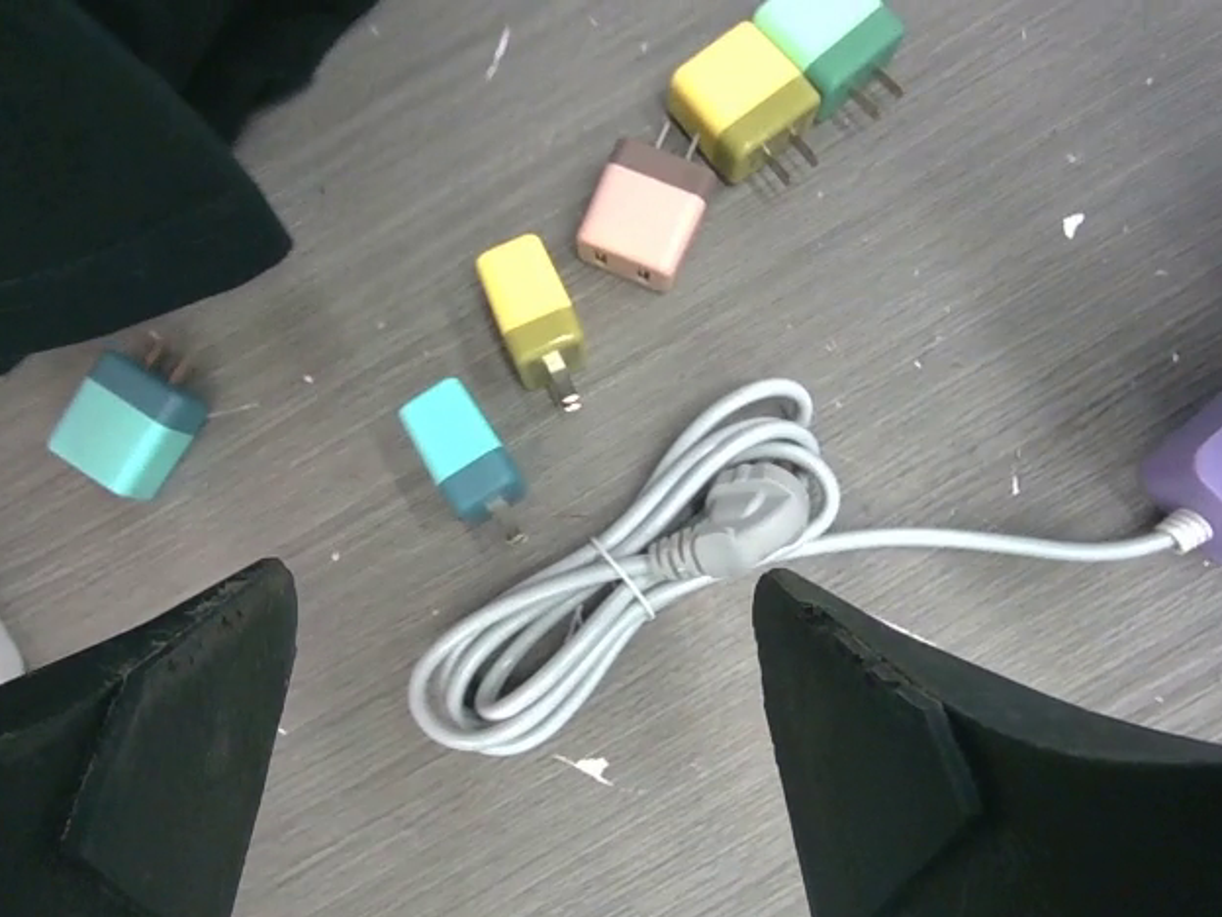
Judging from the image, the yellow plug at pixel (539, 328) is about 6.4 centimetres long.
The yellow plug at pixel (539, 328) is approximately 2.7 centimetres in width.
The span of the teal USB plug at pixel (476, 479) from edge to edge is 2.6 centimetres.
The estimated depth of the yellow plug at pixel (539, 328) from the camera is 29.6 centimetres.
The teal USB plug at pixel (476, 479) appears at a camera distance of 29.1 centimetres.
